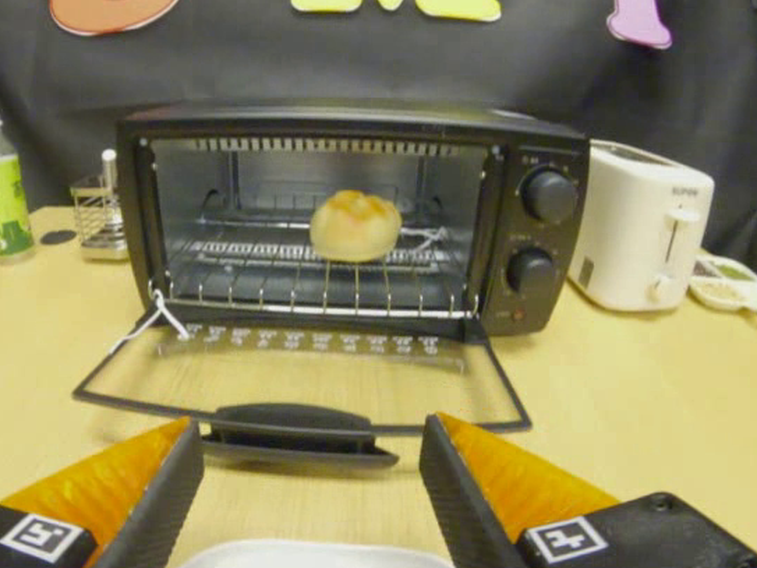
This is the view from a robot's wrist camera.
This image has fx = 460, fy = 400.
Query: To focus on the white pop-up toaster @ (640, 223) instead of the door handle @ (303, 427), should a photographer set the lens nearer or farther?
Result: farther
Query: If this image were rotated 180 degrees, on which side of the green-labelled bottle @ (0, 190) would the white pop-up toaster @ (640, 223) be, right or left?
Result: left
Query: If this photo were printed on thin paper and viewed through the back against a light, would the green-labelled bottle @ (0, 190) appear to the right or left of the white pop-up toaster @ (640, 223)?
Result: right
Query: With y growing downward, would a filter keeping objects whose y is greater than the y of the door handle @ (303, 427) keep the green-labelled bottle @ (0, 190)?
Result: no
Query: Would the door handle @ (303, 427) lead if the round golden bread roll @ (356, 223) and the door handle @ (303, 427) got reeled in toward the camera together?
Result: yes
